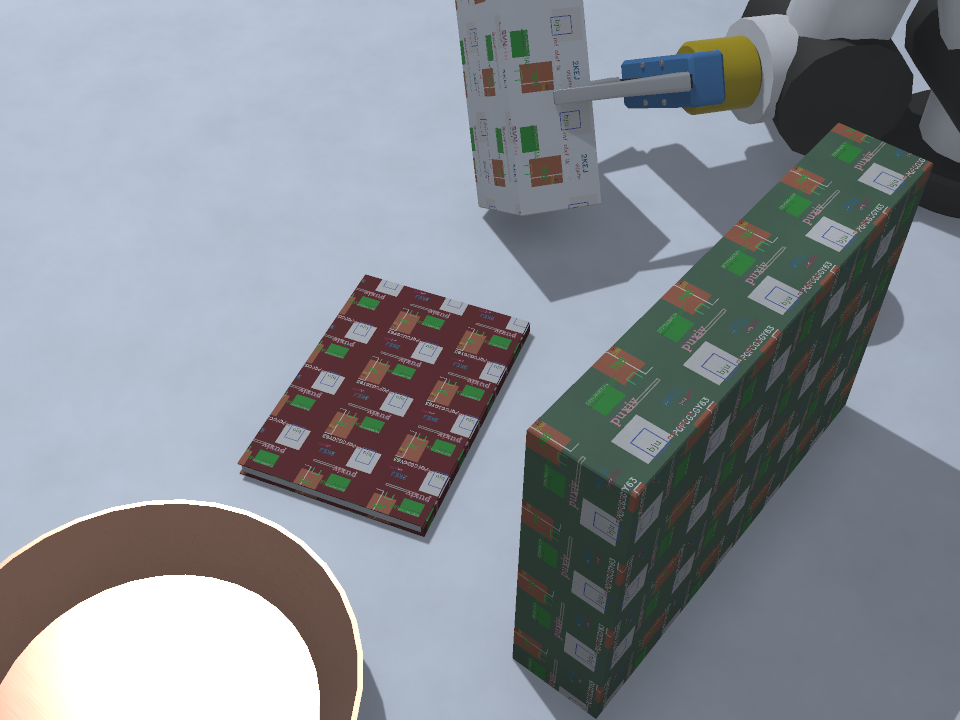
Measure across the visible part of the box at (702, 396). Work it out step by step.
Actual span ≈ 35.3 cm
Endpoints: (514, 634), (899, 149)
Span in the image = √((899 − 514)² + (634 − 149)²) = 619 px
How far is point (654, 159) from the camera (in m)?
1.019
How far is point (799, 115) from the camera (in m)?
0.937
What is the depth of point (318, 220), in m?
0.960
